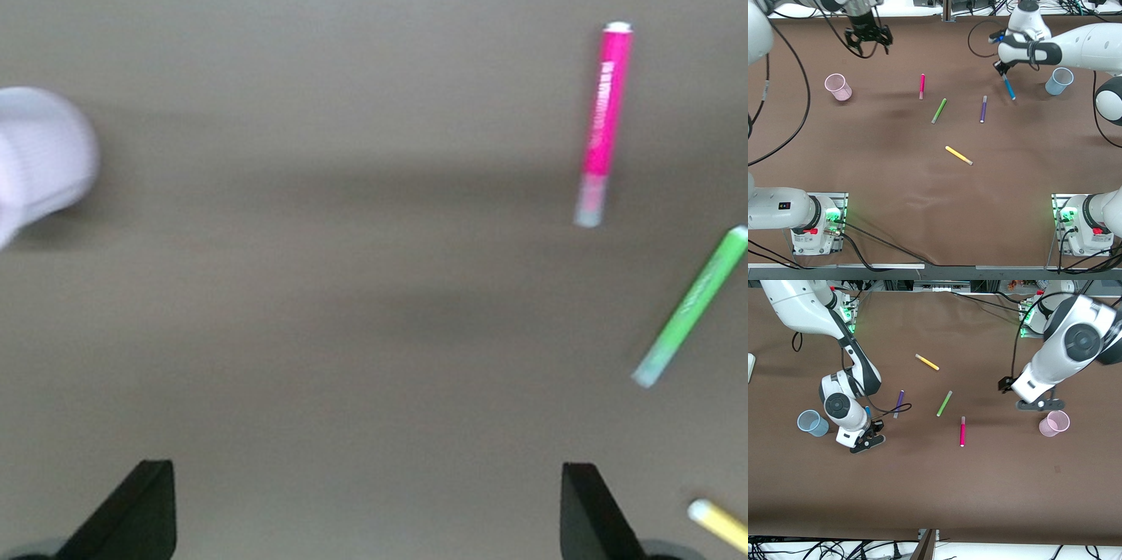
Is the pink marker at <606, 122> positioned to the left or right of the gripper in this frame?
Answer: right
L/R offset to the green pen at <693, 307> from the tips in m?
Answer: right: 0.21 meters
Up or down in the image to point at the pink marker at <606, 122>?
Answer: up
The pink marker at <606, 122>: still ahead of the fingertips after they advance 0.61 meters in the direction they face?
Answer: no
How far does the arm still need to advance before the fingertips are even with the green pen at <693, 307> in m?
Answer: 0.29 meters
